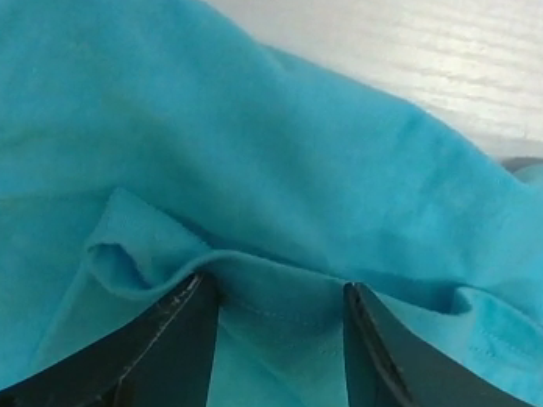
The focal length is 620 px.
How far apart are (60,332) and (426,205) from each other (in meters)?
0.101

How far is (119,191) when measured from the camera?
0.472ft

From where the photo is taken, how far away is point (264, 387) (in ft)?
0.564

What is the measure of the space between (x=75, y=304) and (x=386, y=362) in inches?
3.36

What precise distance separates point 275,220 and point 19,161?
0.197ft

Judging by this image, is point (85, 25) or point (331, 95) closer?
point (85, 25)

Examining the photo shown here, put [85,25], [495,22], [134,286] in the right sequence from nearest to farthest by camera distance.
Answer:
1. [85,25]
2. [134,286]
3. [495,22]

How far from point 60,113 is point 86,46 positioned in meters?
0.015

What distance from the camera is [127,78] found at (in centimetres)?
13.2

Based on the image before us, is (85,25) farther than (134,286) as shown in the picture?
No

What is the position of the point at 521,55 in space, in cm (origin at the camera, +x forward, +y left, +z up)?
(17.7, -7.3, 4.3)

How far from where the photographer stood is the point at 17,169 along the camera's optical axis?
13.4 cm

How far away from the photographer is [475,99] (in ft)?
0.575

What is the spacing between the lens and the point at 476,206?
0.171 m

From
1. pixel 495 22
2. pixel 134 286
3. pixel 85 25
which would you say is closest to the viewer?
pixel 85 25

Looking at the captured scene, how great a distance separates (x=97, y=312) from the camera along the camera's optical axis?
0.489 ft

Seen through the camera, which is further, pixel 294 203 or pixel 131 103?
pixel 294 203

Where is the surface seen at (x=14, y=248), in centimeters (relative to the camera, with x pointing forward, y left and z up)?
(14.1, 5.8, -1.0)

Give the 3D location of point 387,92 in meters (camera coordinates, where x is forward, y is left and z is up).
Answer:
(0.166, -0.032, 0.030)

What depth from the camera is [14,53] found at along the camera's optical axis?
0.123m

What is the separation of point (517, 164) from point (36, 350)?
0.477 ft

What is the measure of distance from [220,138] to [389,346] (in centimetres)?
6.8

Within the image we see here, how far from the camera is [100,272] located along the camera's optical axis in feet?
0.470
